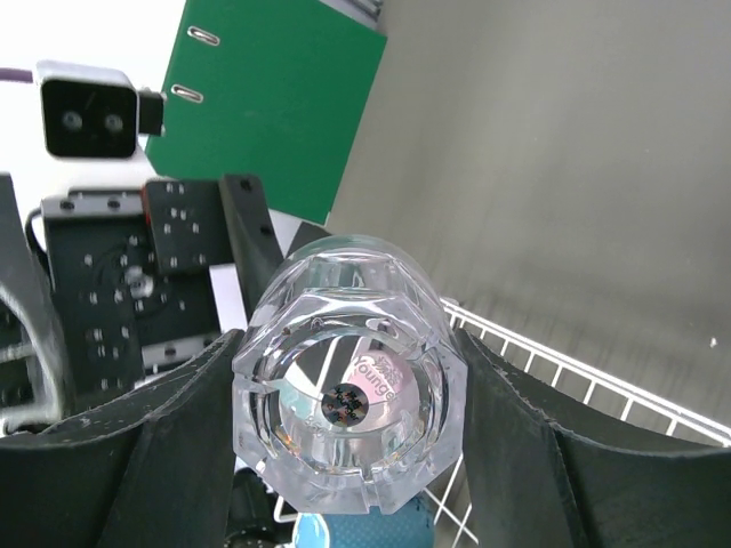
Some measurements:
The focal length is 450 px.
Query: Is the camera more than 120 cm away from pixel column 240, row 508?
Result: no
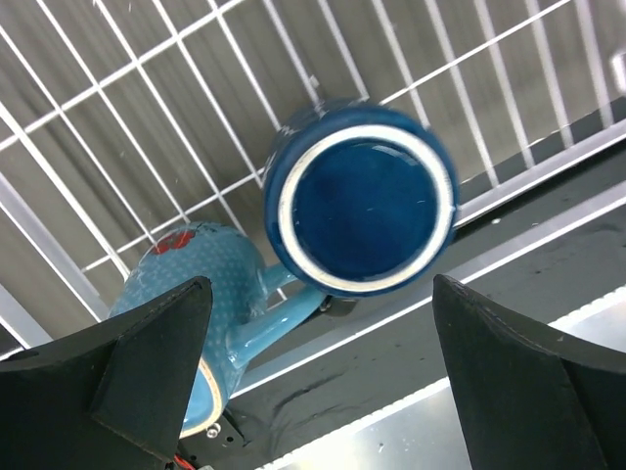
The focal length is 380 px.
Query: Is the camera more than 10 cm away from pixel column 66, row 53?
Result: yes
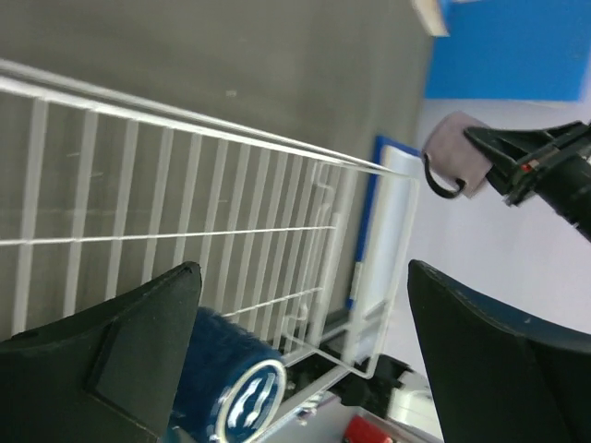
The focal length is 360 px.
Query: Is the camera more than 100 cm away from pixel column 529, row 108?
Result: no
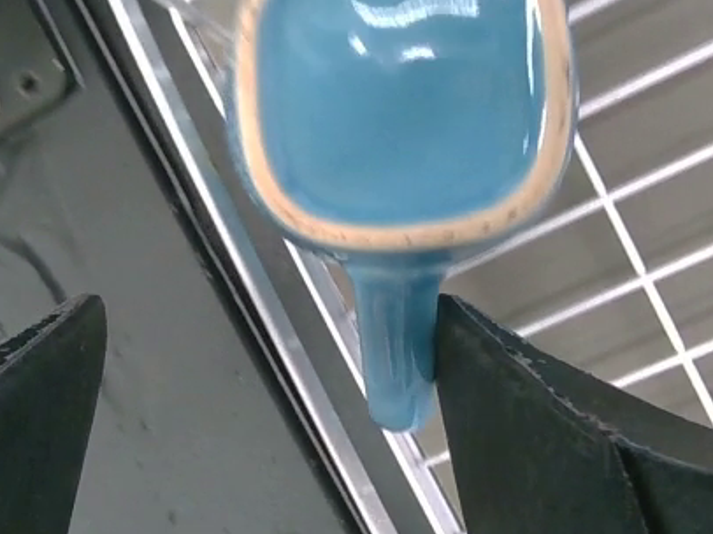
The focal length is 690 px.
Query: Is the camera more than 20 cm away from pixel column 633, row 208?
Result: yes
